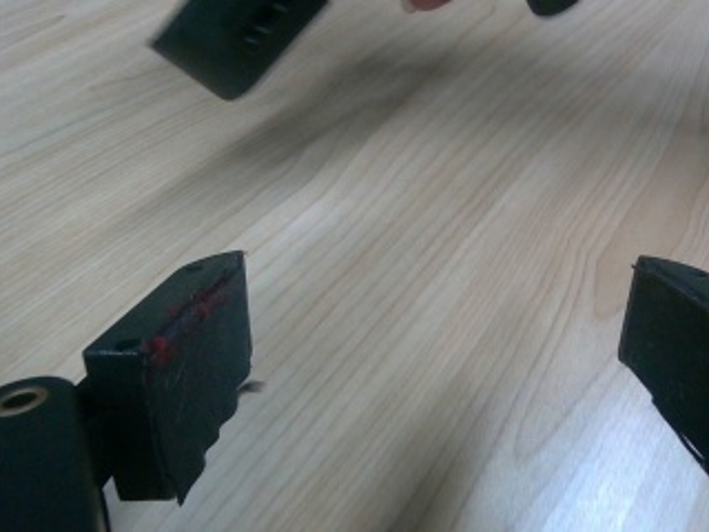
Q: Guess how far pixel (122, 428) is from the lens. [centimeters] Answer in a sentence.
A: The estimated depth of pixel (122, 428) from the camera is 6.8 centimetres.
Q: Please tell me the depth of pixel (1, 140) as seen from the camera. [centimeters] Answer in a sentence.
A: The distance from the camera to pixel (1, 140) is 20.2 centimetres.
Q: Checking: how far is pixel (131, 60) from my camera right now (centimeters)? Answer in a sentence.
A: The camera depth at pixel (131, 60) is 23.2 centimetres.
